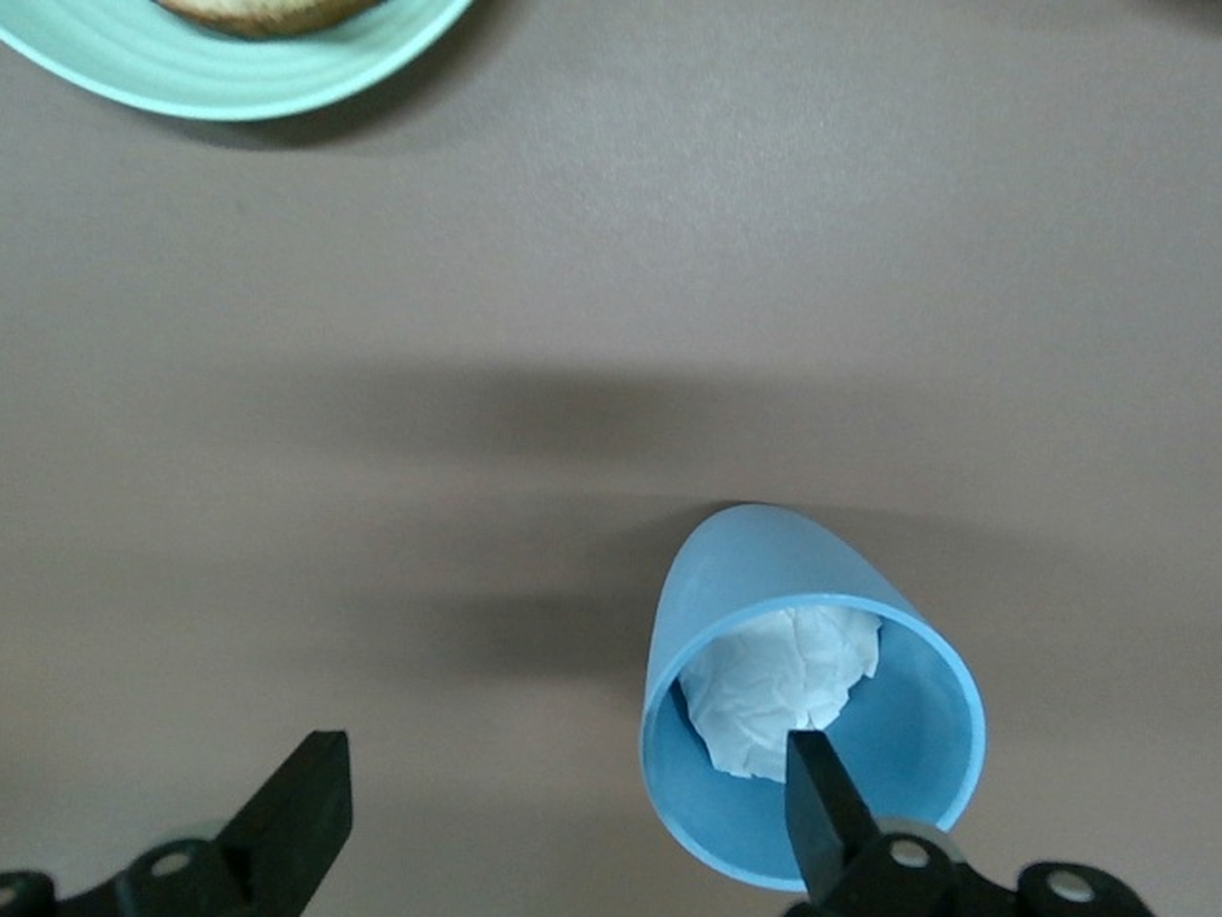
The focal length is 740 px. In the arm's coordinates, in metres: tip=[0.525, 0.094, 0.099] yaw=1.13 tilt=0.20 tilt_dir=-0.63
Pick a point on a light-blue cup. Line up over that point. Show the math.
Light-blue cup: pixel (905, 736)
Going straight down, the gripper lands at: (599, 554)
Error right in the picture ≈ 0.086 m
Error up in the picture ≈ -0.020 m
Picture right, in the arm's axes = (cos(yaw), sin(yaw)) = (cos(1.13), sin(1.13)) = (0.427, 0.904)
Picture up, in the arm's axes = (-sin(yaw), cos(yaw)) = (-0.904, 0.427)
Move = error right · picture right + error up · picture up = 0.086 · (0.427, 0.904) + (-0.020) · (-0.904, 0.427) = (0.055, 0.069) m
Target = tip + move = (0.525, 0.094) + (0.055, 0.069) = (0.580, 0.163) m
Distance to move = √(0.055² + 0.069²) = 0.088 m
Already lined up (within 0.02 m)? 0.088 ≥ 0.02, so no
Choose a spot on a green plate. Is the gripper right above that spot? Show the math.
Green plate: pixel (125, 48)
Going straight down, the gripper lands at: (599, 554)
Error right in the picture ≈ -0.137 m
Error up in the picture ≈ 0.166 m
Picture right, in the arm's axes = (cos(yaw), sin(yaw)) = (cos(1.13), sin(1.13)) = (0.427, 0.904)
Picture up, in the arm's axes = (-sin(yaw), cos(yaw)) = (-0.904, 0.427)
Move = error right · picture right + error up · picture up = -0.137 · (0.427, 0.904) + 0.166 · (-0.904, 0.427) = (-0.209, -0.053) m
Target = tip + move = (0.525, 0.094) + (-0.209, -0.053) = (0.316, 0.041) m
Distance to move = √((-0.209)² + (-0.053)²) = 0.216 m
Lined up (within 0.02 m)? 0.216 ≥ 0.02, so no
